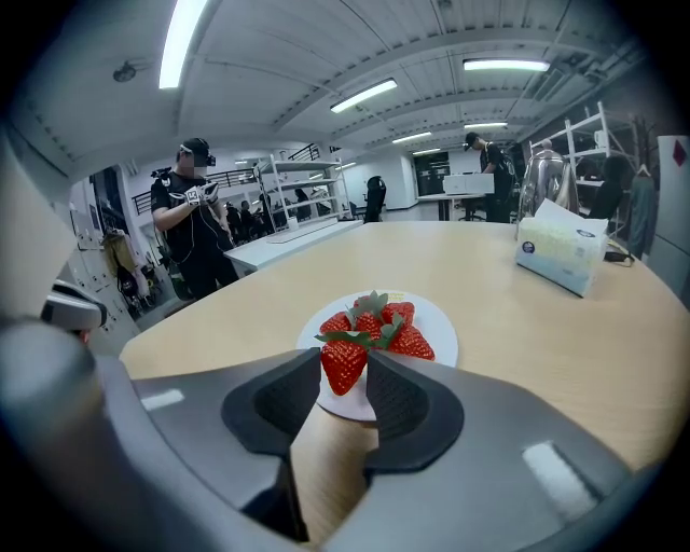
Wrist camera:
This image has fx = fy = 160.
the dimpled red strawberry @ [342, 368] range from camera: 9.8 centimeters
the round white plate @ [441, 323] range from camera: 13.6 centimeters
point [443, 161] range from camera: 411.9 centimeters
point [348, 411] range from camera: 8.8 centimeters
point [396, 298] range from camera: 19.3 centimeters
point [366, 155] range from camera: 489.3 centimeters
